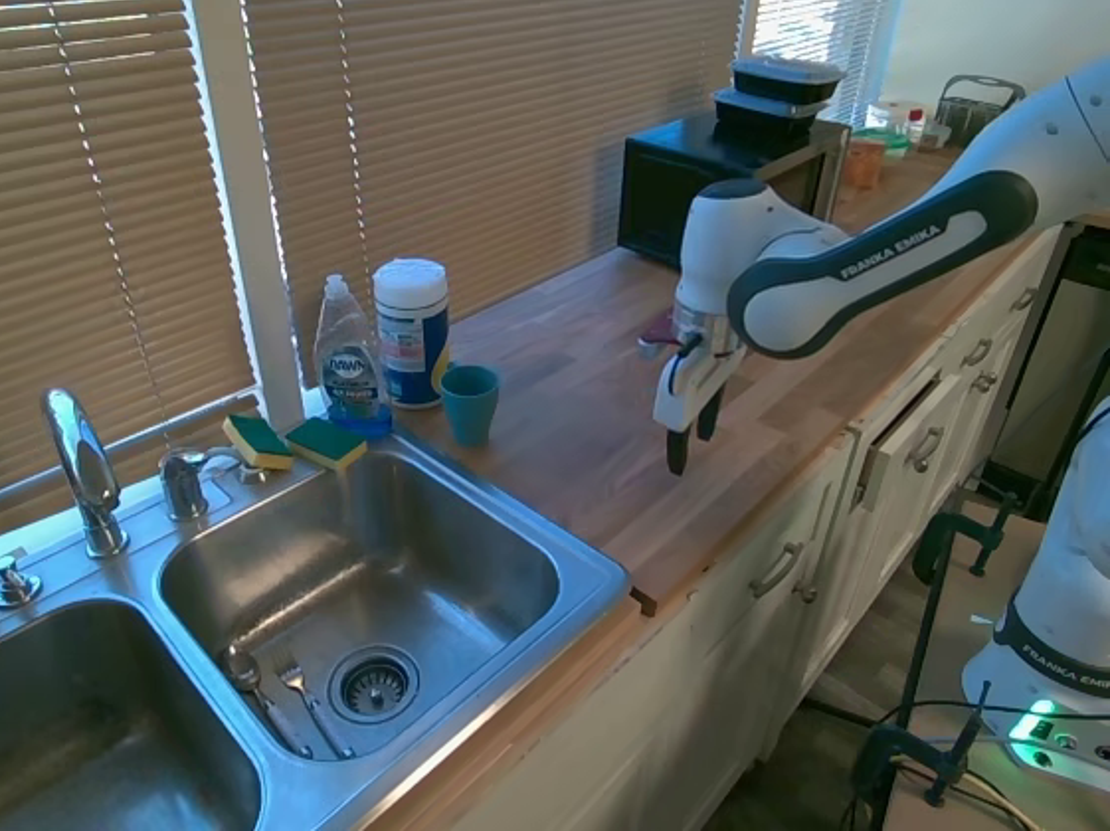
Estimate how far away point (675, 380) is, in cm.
85.3
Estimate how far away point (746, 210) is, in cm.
79.5
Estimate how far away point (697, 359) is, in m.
0.87
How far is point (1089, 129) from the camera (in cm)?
60.7
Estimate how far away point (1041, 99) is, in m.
0.64
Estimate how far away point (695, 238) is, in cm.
83.0
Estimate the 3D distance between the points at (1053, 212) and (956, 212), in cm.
7.4
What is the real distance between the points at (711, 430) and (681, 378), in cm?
19.8
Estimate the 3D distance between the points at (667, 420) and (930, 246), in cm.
31.7
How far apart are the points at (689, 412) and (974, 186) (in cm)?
35.5
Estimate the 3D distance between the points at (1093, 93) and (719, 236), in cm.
31.2
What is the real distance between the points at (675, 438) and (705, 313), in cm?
16.2
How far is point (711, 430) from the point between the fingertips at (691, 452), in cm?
4.2
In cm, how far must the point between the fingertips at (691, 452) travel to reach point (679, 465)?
5.2
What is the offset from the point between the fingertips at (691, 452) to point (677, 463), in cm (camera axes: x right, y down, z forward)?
-2.8, 0.9, -4.4
